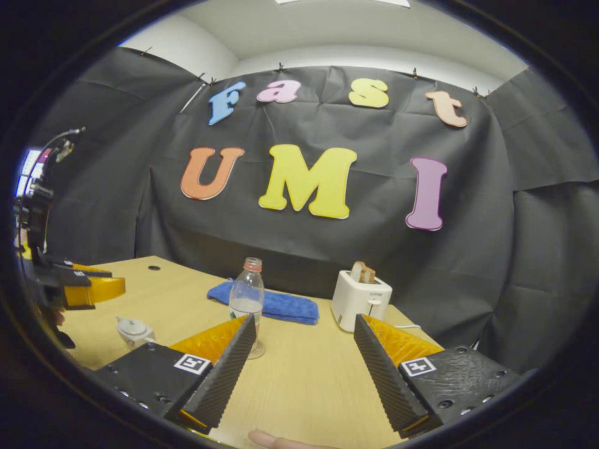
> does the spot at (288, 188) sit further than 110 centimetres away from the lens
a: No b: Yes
a
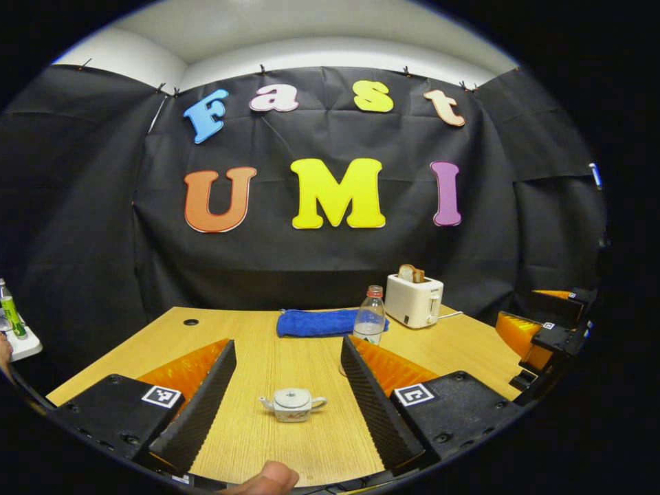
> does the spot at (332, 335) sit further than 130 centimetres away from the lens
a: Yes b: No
b
